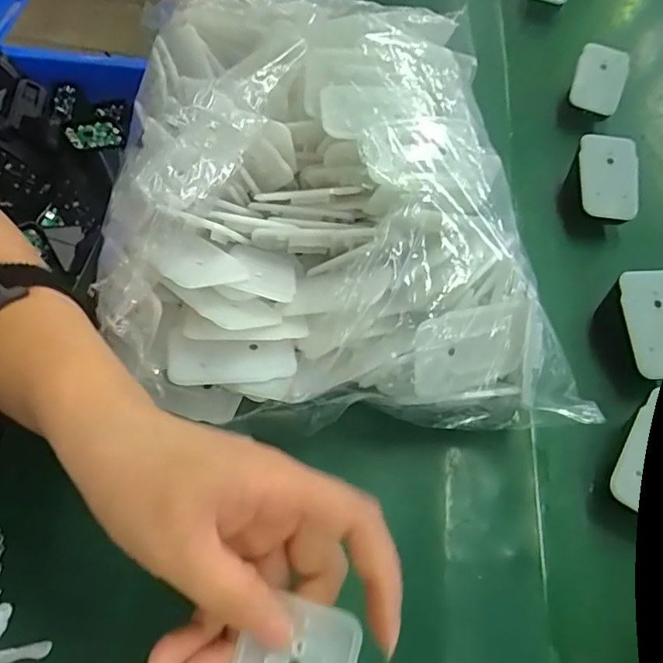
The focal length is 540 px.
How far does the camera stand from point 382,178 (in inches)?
11.05

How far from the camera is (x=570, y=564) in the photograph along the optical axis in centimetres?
28.2

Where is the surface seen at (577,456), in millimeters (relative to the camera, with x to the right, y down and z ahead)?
(144, 73, 314)

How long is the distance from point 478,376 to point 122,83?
0.598 m

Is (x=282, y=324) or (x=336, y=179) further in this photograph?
(x=336, y=179)

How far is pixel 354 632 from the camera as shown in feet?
0.665

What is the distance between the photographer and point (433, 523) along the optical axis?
28.3 centimetres

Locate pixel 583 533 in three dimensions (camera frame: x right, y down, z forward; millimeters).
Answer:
(137, 110, 292)

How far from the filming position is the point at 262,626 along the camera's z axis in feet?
0.650

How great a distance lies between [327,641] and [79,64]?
27.49 inches

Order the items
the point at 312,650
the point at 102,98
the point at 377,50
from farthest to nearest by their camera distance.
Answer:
the point at 102,98
the point at 377,50
the point at 312,650

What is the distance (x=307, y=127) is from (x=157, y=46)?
0.390 ft

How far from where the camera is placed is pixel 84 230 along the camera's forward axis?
1.966 ft

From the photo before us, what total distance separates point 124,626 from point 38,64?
0.657m

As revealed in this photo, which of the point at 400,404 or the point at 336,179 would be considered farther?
the point at 336,179

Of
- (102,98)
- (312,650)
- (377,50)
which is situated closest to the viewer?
(312,650)

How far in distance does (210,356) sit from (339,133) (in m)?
0.145

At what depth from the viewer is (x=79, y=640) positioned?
0.855ft

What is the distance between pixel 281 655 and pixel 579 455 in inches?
8.09

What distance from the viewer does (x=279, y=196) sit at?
0.336 metres

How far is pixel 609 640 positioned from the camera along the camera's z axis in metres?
0.256

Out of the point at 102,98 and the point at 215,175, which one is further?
the point at 102,98

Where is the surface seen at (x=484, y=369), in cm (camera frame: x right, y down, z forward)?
(7.9, 1.9, 27.6)
